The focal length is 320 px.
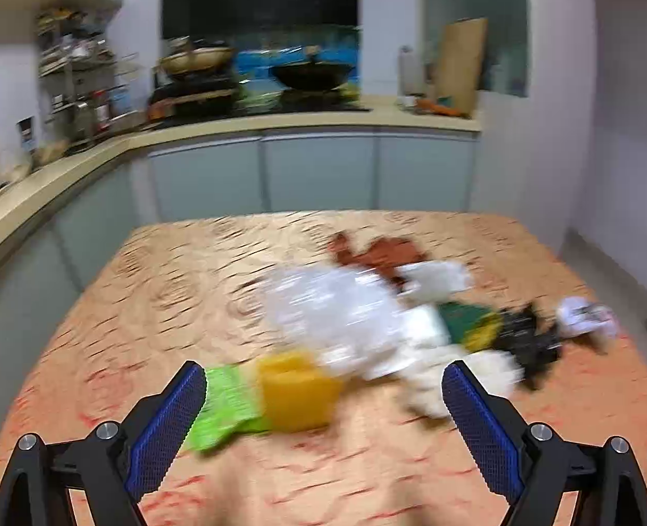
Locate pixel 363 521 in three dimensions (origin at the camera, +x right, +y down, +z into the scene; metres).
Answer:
(0.023, 0.145, 0.137)

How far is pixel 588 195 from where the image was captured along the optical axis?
1.657 metres

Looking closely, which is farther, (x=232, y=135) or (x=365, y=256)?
(x=232, y=135)

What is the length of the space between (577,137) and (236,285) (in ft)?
3.617

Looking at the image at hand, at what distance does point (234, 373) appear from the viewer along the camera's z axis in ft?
0.699

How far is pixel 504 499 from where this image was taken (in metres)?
0.135

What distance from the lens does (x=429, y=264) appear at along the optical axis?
0.243m

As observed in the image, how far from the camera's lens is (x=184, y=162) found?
0.884 m

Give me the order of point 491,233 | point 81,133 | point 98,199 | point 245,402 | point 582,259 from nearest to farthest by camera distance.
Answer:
point 245,402 → point 491,233 → point 98,199 → point 81,133 → point 582,259

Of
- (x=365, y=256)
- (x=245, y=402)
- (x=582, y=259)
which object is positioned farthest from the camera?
(x=582, y=259)

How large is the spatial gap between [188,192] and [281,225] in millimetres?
629

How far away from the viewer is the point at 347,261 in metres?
0.282

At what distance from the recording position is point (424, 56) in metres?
1.240

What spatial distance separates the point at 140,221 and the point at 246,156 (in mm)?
422

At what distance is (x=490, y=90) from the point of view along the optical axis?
86.8cm

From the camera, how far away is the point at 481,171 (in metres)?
1.005

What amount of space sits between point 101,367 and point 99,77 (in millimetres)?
1414

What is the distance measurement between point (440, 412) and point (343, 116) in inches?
35.55

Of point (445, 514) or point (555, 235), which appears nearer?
point (445, 514)

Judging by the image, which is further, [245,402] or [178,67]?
[178,67]

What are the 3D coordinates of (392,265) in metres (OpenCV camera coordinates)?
(0.063, 0.002, 0.290)

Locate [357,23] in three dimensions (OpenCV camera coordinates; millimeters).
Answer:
(146, -1044, 1101)

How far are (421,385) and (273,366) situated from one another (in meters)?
0.097
